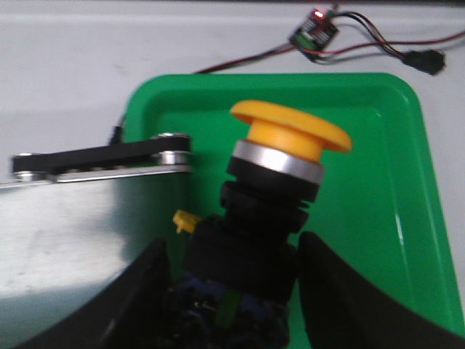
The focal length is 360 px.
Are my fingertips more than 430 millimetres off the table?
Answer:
No
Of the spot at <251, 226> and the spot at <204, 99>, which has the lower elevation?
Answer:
The spot at <204, 99>
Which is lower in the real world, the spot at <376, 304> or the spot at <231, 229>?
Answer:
The spot at <231, 229>
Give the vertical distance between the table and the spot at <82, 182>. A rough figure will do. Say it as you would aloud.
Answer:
Seventy millimetres
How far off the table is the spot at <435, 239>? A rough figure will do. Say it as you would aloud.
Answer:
Thirty-five millimetres
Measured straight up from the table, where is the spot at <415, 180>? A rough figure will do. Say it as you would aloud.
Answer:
Twenty-seven millimetres
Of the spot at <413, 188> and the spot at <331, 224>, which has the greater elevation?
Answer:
The spot at <413, 188>
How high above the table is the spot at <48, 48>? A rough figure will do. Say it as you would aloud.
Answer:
Zero millimetres
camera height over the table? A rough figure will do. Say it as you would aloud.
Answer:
Three hundred one millimetres
